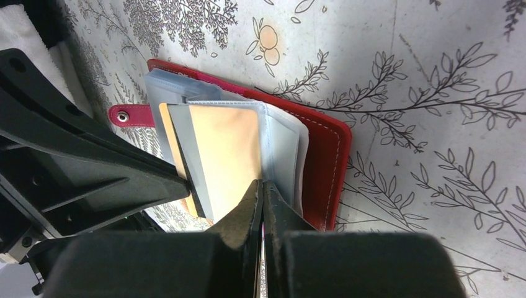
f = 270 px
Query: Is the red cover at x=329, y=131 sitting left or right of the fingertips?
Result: Right
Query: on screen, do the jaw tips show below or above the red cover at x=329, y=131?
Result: Below
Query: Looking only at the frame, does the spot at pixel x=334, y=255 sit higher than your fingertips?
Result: No
